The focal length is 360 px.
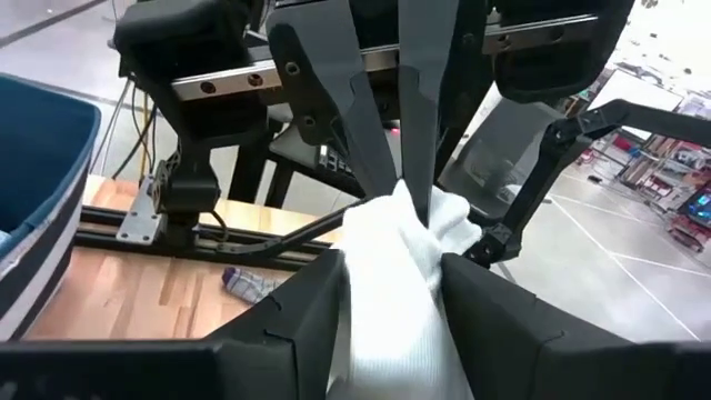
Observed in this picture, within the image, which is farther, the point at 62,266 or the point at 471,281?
the point at 62,266

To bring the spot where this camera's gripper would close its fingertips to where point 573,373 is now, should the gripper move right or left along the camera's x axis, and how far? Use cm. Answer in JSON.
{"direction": "right", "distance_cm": 2.0}

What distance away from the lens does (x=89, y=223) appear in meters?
0.569

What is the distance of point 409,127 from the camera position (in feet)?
0.387

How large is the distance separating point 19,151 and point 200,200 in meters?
0.207

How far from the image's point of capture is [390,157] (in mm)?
115

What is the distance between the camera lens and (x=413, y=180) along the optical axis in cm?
11.1

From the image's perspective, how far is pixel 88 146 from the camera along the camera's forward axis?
34.7cm

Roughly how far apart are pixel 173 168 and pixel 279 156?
40.3 cm

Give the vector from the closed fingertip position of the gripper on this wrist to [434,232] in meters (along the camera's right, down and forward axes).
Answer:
(0.014, -0.010, 0.005)

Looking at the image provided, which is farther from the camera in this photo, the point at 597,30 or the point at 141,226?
the point at 141,226

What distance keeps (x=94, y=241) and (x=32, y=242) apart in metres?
0.312

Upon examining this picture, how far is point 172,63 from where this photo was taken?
0.150 metres

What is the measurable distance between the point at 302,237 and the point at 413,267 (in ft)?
1.855

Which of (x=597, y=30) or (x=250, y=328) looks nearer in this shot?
(x=250, y=328)

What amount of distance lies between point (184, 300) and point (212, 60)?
1.568 ft

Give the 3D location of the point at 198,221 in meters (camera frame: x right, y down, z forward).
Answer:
(-0.267, 0.030, 0.597)

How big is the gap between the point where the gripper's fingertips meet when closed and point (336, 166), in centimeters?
76.7

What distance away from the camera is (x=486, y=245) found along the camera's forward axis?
29.82 inches

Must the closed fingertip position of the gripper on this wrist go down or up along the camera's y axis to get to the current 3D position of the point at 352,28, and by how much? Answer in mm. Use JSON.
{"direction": "up", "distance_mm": 81}

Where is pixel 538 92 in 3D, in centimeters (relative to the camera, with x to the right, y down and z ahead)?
(8.5, -5.2, 16.8)

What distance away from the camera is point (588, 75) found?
0.511ft

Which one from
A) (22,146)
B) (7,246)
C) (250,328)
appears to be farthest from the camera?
(22,146)

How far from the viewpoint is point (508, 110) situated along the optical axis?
82.27 inches

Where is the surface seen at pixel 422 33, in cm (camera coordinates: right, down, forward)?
(2.3, -6.0, 12.6)

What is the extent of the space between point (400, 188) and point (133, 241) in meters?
0.581

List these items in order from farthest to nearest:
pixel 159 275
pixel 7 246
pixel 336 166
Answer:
pixel 336 166
pixel 159 275
pixel 7 246
